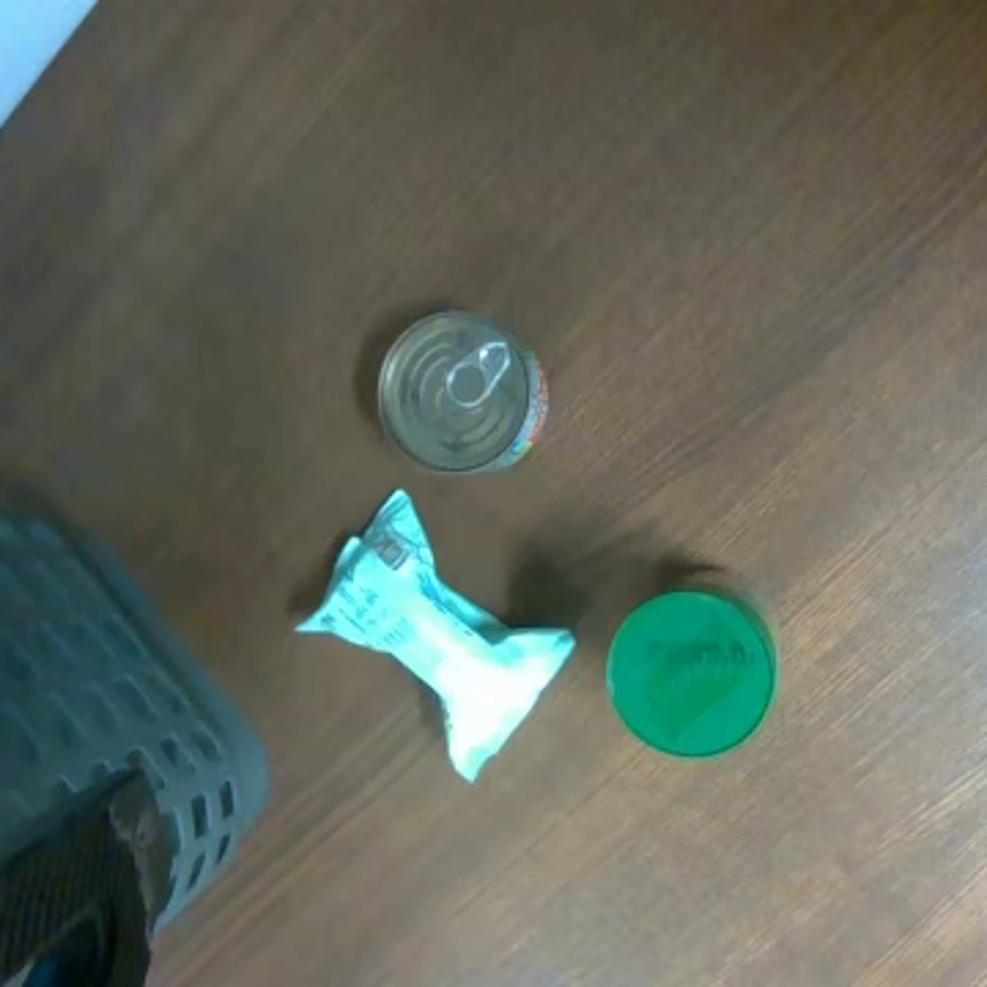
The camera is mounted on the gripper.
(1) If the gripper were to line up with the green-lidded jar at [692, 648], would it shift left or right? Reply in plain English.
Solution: To grasp the green-lidded jar at [692, 648], the jaws have to slide right.
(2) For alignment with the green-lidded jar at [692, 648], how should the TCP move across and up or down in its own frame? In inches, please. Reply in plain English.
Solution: The in-plane displacement from the gripper axis to the green-lidded jar at [692, 648] amounts to 1.0 inches right and 5.0 inches down.
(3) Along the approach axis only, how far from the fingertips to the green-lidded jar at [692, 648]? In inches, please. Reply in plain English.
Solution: The approach depth from the fingertips to the green-lidded jar at [692, 648] is about 8.6 inches.
